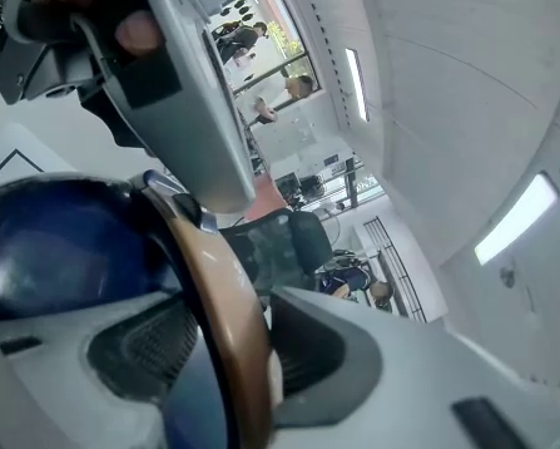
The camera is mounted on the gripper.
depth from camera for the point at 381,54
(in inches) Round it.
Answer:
67 in
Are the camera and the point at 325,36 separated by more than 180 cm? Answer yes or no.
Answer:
Yes
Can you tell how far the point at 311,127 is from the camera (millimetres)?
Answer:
4150 mm
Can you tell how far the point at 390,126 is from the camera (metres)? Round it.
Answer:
2.58 m
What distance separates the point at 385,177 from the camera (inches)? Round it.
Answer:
137 in
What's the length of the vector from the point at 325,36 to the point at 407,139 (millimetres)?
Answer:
2413 mm
